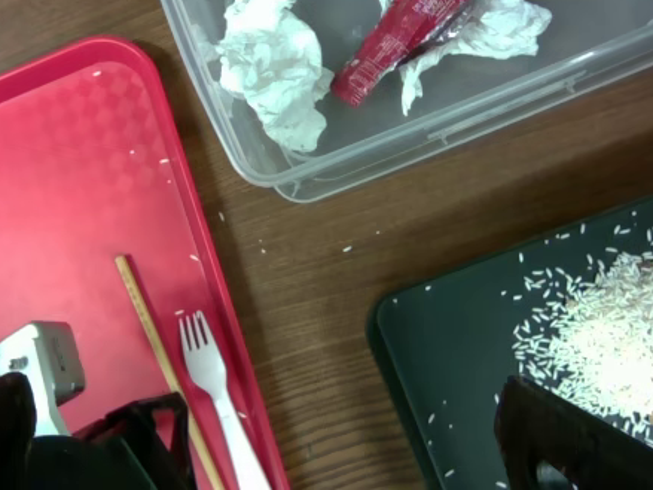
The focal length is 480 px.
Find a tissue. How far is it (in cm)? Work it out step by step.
Position in the image: (274, 75)
Opposite edges: (217, 53), (320, 51)
Span in the image = sqrt((320 - 217)^2 + (53 - 51)^2) = 103 px
Real span: about 6.4 cm
Distance from the camera = focal length * real span / span in the image = 480 * 6.4 / 103 = 29.8 cm
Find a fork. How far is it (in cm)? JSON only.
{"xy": [201, 350], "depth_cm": 33.2}
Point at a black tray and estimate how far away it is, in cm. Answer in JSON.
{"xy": [442, 340], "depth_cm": 31.4}
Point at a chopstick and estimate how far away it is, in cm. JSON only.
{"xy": [122, 261], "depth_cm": 34.8}
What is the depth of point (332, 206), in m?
0.330
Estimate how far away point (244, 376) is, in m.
0.327
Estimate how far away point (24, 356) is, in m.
0.230
